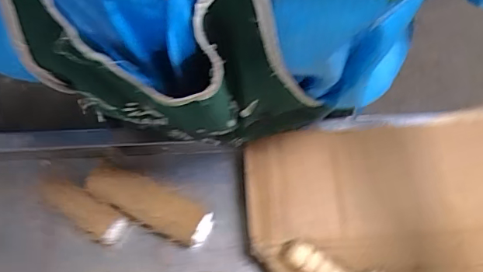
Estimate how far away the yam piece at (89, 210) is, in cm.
51.9
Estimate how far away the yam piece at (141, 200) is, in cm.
51.6
